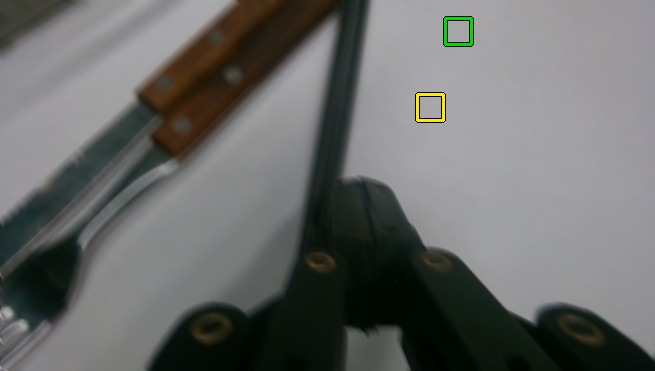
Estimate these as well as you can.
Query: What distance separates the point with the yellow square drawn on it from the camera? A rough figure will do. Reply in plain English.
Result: It's about 13 centimeters away.
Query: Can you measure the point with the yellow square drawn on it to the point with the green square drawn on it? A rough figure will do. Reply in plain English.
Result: About 4 centimeters.
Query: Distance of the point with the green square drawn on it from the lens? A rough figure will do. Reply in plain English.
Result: 15 centimeters, roughly.
